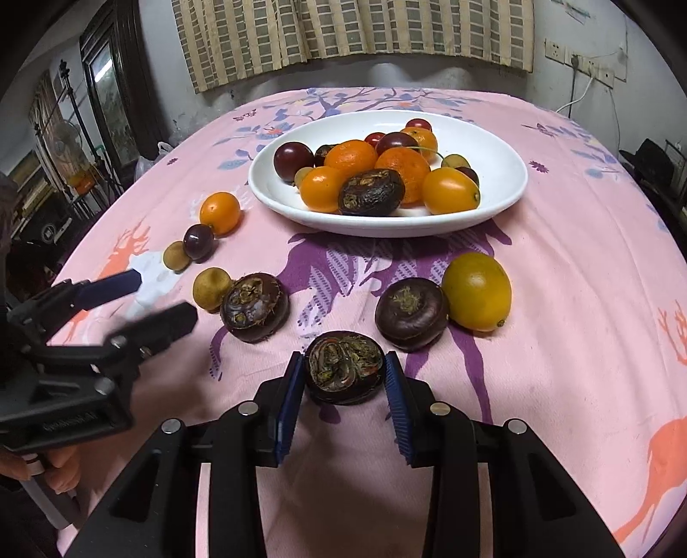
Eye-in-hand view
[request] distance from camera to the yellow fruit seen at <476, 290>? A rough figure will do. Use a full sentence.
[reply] The camera is separated from the yellow fruit seen at <476, 290> by 11 cm.
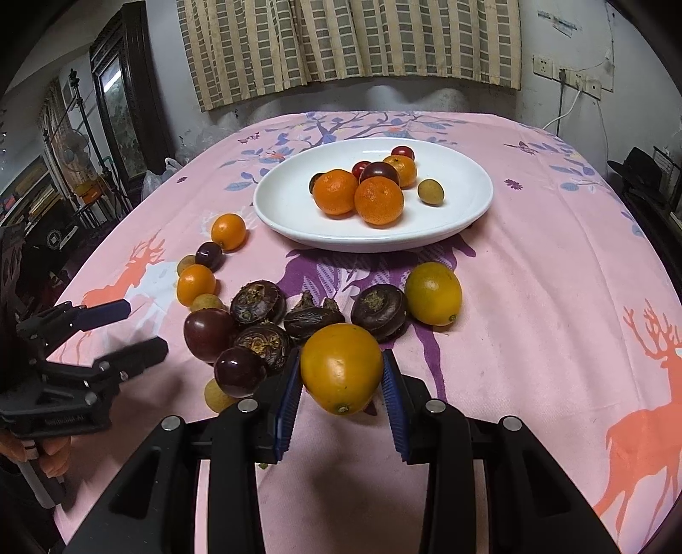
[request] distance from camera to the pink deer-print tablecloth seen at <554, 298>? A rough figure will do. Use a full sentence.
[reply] The camera is separated from the pink deer-print tablecloth seen at <554, 298> by 15 cm.
